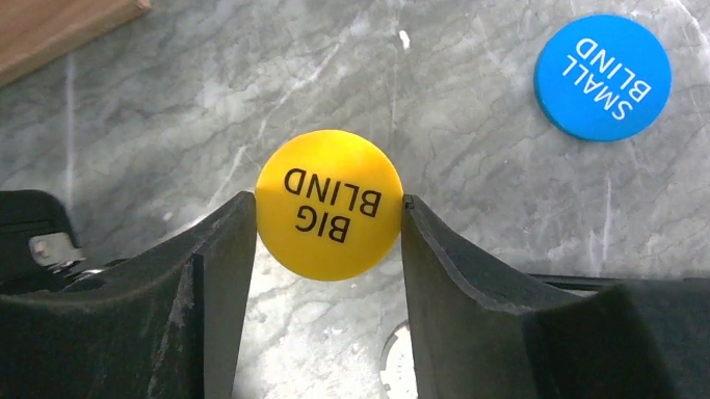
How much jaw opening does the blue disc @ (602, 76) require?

2.0 in

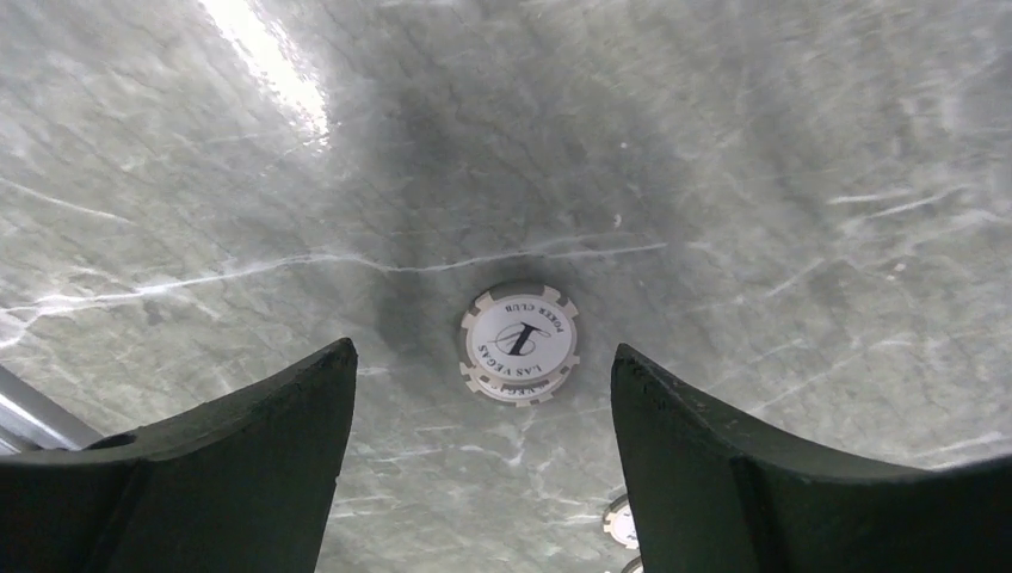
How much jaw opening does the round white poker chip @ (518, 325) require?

1.5 in

